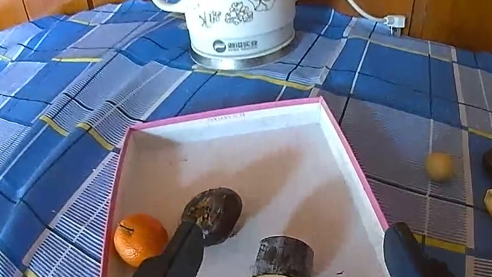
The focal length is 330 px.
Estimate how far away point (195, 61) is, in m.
0.430
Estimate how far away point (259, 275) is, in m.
0.178
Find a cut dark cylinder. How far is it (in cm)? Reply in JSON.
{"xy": [284, 259], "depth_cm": 18.0}
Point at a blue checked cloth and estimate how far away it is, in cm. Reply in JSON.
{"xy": [24, 218], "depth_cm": 21.0}
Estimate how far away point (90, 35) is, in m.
0.549
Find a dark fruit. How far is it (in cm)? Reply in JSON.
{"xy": [216, 209], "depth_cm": 21.1}
